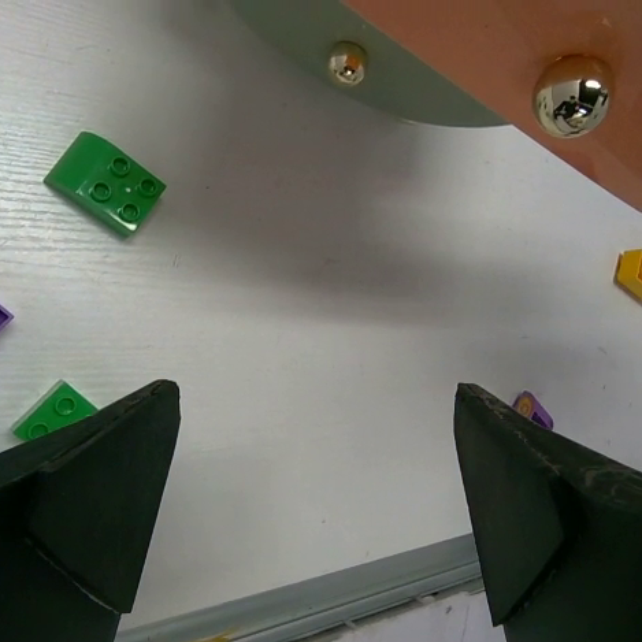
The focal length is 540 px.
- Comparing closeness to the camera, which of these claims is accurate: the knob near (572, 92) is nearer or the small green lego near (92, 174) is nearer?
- the knob is nearer
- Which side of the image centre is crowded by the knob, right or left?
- right
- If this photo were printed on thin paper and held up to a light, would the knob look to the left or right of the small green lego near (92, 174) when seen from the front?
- right
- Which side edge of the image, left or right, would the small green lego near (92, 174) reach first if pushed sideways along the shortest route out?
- left
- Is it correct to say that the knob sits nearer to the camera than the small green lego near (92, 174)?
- yes
